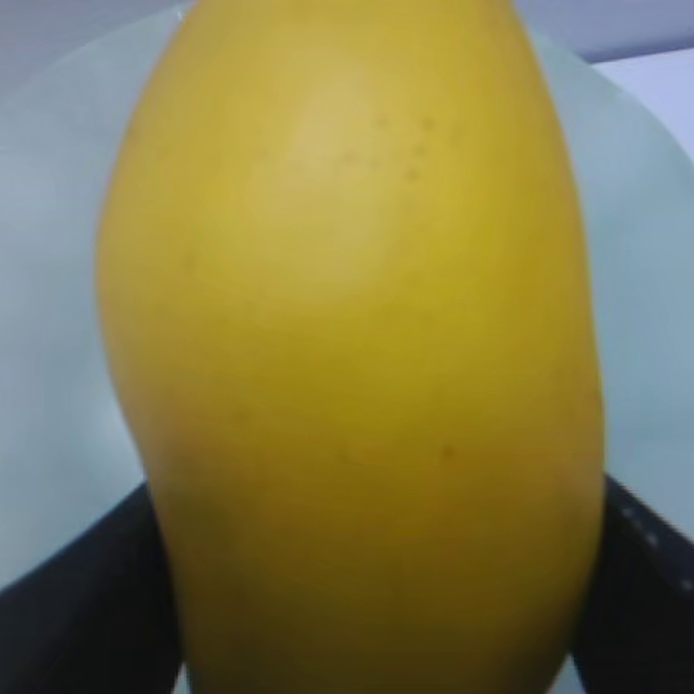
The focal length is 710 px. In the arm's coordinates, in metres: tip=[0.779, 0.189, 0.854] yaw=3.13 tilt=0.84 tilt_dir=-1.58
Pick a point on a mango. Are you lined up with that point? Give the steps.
Mango: at (350, 349)
Going straight down, the gripper lands at: (379, 531)
Error right in the image ≈ -0.004 m
Error up in the image ≈ 0.008 m
Image right, in the arm's axes = (cos(yaw), sin(yaw)) = (cos(3.13), sin(3.13)) = (-1.000, 0.012)
Image up, in the arm's axes = (-sin(yaw), cos(yaw)) = (-0.012, -1.000)
Move = error right · image right + error up · image up = -0.004 · (-1.000, 0.012) + 0.008 · (-0.012, -1.000) = (0.004, -0.008) m
Goal = tip + move = (0.779, 0.189) + (0.004, -0.008) = (0.783, 0.181) m
Length of the move = √(0.004² + (-0.008)²) = 0.009 m
Lined up (within 0.02 m)? 0.009 < 0.02, so yes
